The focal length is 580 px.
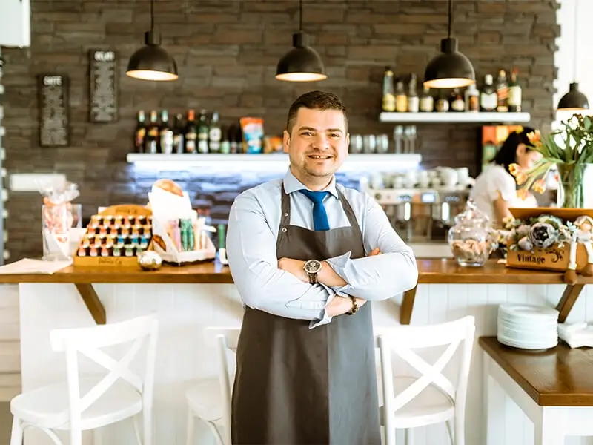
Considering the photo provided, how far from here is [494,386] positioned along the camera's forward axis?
261 cm

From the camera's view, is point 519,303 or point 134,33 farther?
point 134,33

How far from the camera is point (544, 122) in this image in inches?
209

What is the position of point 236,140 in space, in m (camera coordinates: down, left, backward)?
(-0.74, 0.54, -5.28)

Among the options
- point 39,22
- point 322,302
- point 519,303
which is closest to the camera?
point 322,302

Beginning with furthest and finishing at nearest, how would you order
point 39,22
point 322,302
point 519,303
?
point 39,22, point 519,303, point 322,302

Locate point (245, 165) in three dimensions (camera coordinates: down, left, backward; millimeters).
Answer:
(-510, 457, -5233)

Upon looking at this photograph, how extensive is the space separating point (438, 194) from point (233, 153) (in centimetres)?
179

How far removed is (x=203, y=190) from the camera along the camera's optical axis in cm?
534

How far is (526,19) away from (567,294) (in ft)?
11.7

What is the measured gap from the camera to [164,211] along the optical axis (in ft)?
8.61

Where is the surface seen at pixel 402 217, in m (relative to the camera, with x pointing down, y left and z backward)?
(-0.04, -0.92, -5.08)

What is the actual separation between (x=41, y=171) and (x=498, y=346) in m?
4.34

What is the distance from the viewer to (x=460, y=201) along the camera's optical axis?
5053mm

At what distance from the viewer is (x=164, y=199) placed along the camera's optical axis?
2.63m

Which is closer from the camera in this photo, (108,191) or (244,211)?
(244,211)

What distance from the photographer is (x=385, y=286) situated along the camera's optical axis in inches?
67.7

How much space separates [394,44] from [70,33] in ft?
9.60

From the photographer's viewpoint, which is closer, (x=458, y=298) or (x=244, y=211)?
(x=244, y=211)

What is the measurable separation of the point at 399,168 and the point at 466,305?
109 inches

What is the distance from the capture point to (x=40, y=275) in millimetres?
2355

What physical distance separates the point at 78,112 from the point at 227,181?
1506mm

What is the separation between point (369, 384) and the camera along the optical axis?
6.01 feet
